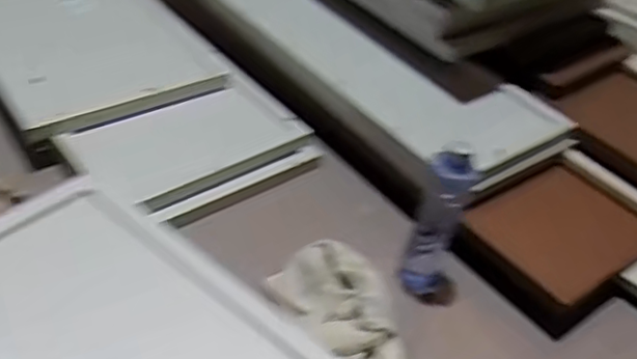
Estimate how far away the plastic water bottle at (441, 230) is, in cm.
77.7
